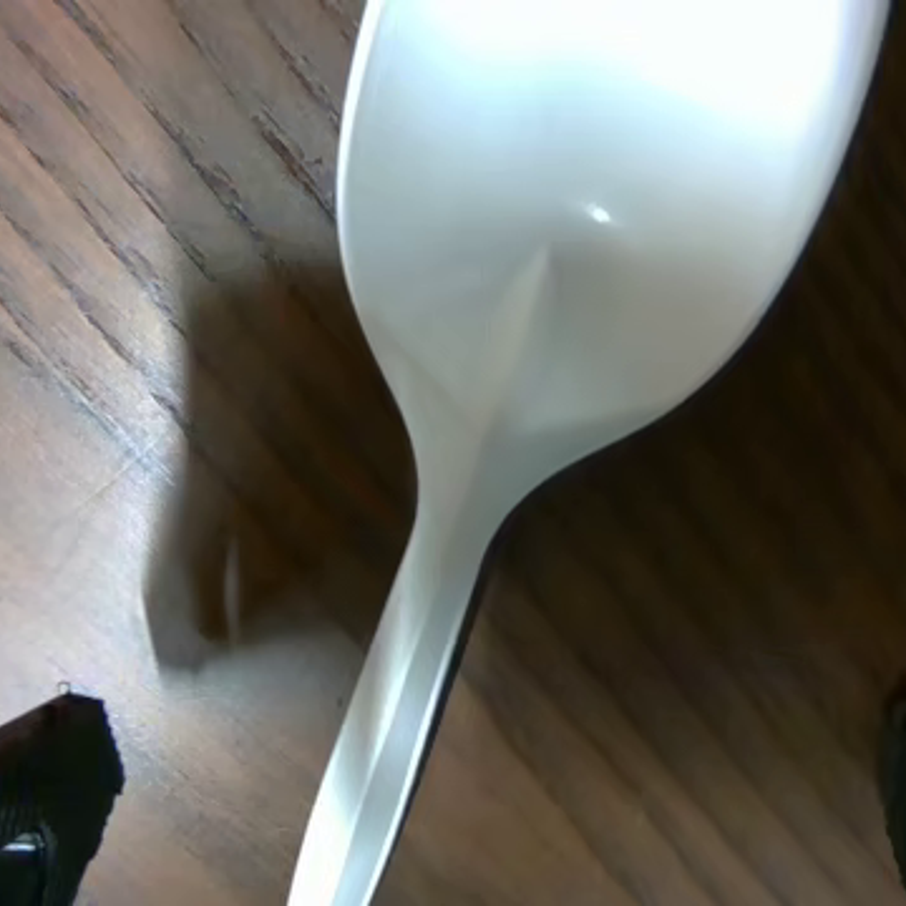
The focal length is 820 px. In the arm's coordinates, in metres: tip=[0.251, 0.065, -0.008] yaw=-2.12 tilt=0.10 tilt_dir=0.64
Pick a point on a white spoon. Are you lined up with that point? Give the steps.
White spoon: at (595, 142)
Going straight down, the gripper lands at: (486, 703)
Error right in the picture ≈ 0.009 m
Error up in the picture ≈ 0.065 m
Picture right, in the arm's axes = (cos(yaw), sin(yaw)) = (cos(-2.12), sin(-2.12)) = (-0.522, -0.853)
Picture up, in the arm's axes = (-sin(yaw), cos(yaw)) = (0.853, -0.522)
Move = error right * picture right + error up * picture up = 0.009 * (-0.522, -0.853) + 0.065 * (0.853, -0.522) = (0.051, -0.042) m
Target = tip + move = (0.251, 0.065) + (0.051, -0.042) = (0.302, 0.023) m
Distance to move = sqrt(0.051^2 + (-0.042)^2) = 0.066 m
Lined up (within 0.02 m)? 0.066 >= 0.02, so no
